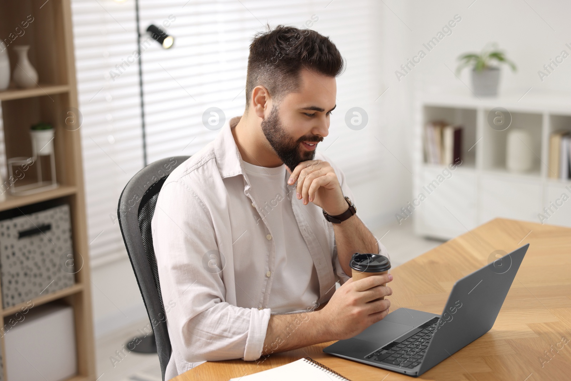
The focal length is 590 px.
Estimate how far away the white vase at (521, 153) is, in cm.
388.3
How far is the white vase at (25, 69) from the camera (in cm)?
225.8
